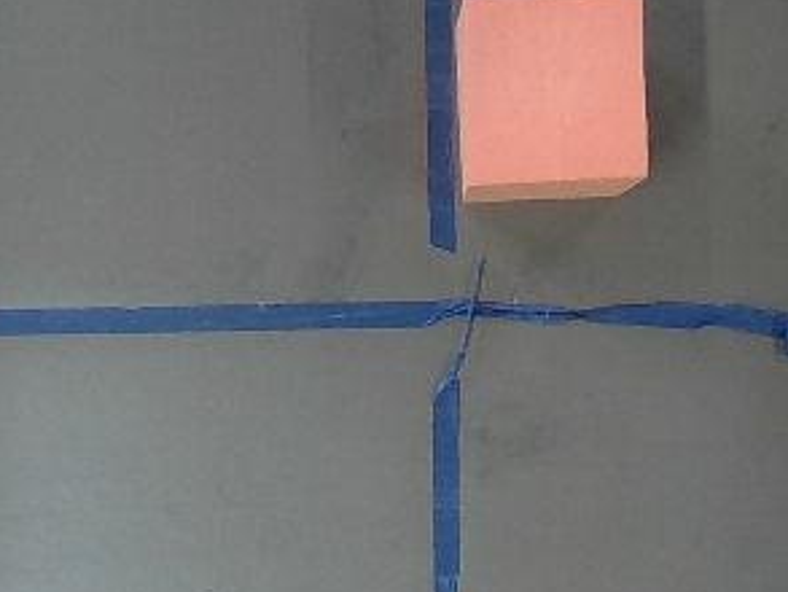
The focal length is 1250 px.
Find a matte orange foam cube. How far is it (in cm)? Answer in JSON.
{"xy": [552, 60], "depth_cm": 40.4}
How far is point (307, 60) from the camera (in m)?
0.462
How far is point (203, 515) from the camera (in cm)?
48.1
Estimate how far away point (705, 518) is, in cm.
48.1
